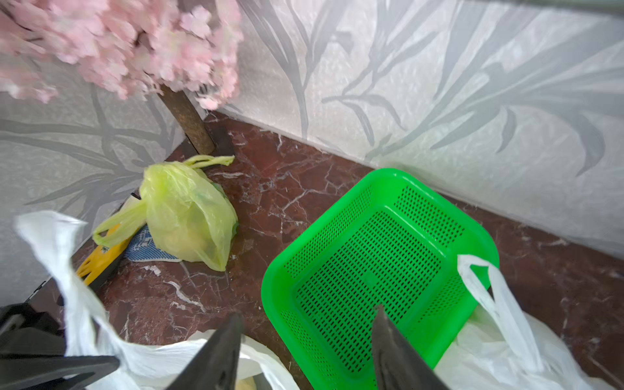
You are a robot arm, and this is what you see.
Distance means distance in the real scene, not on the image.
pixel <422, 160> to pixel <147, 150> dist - 79.5 centimeters
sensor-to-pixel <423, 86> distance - 41.8 centimeters
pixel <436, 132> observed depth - 47.1 centimeters
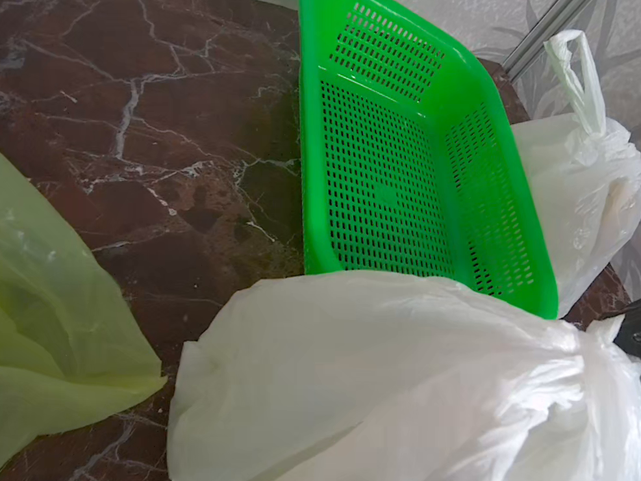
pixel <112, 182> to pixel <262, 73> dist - 20.7 centimeters
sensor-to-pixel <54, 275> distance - 24.1 centimeters
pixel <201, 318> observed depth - 35.2 centimeters
